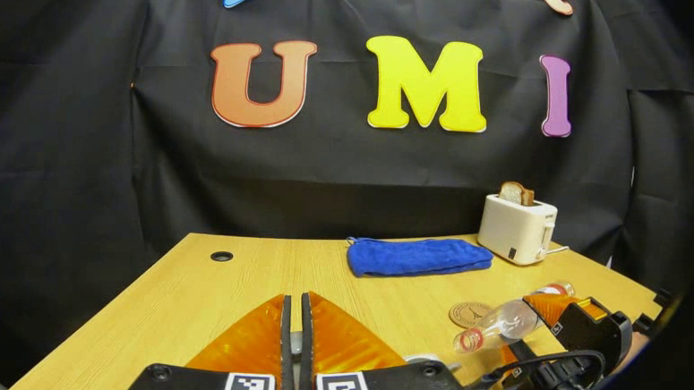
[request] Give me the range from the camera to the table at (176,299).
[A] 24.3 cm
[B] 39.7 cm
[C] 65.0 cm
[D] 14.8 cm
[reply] [B]
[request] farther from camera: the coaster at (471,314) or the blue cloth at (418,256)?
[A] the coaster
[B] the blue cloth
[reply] [B]
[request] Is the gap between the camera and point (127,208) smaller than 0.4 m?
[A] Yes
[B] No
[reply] [B]
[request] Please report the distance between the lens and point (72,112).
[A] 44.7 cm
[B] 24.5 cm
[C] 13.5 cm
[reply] [A]
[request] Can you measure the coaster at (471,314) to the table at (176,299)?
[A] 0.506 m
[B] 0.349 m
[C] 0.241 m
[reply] [A]
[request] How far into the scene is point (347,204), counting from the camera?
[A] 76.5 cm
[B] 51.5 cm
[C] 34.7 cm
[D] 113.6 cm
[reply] [A]
